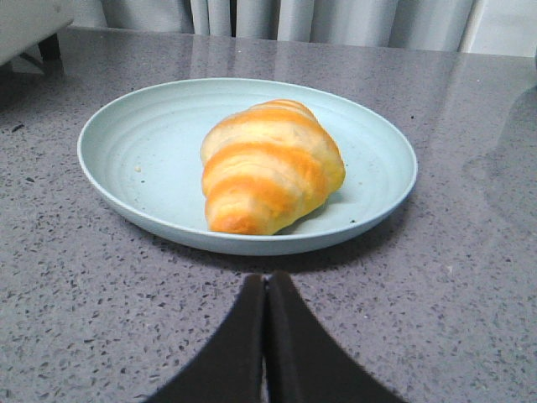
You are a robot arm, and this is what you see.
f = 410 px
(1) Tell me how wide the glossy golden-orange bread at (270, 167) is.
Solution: 8 cm
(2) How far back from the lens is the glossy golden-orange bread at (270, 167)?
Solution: Roughly 20 cm.
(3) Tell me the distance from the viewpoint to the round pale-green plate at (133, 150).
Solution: 27 cm from the camera.
